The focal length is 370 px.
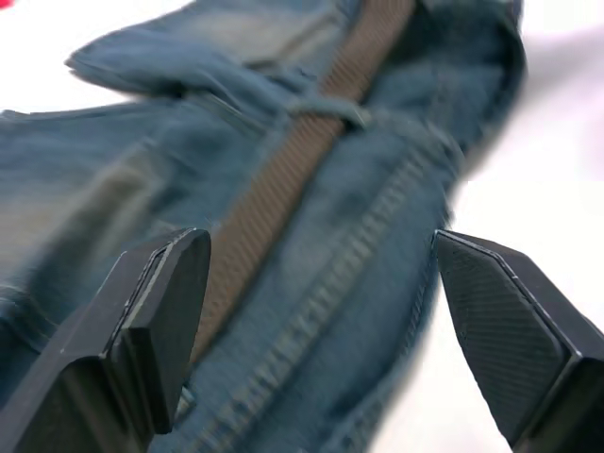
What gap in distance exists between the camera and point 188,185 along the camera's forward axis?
0.256 metres

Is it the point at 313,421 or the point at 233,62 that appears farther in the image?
the point at 233,62

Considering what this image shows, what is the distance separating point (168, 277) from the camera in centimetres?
6.8

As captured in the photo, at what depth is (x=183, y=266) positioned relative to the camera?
3.01 inches

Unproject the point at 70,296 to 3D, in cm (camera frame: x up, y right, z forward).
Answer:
(-4.0, -13.0, 20.8)

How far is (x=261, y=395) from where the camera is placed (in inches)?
6.11

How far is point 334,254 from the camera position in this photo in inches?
7.60

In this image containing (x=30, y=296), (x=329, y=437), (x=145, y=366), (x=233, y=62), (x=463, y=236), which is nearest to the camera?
(x=145, y=366)

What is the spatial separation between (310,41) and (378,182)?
0.694ft

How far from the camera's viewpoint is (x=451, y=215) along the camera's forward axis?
0.211 metres

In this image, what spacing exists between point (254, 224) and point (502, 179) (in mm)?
153

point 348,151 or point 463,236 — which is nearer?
point 463,236

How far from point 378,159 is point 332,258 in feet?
0.240

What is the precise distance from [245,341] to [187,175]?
5.42 inches

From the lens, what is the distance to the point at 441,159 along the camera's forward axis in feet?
0.741

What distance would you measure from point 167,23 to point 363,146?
1.124 ft

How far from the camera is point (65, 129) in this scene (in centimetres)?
32.7

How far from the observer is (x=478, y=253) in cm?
8.1

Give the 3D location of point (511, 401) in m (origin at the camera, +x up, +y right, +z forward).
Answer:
(-0.033, 0.040, 0.069)

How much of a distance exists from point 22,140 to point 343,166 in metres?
0.295

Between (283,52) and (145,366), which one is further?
(283,52)

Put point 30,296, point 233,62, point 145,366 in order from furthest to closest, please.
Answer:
point 233,62 → point 30,296 → point 145,366

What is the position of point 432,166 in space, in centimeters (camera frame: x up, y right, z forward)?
(3.6, 7.9, 22.3)
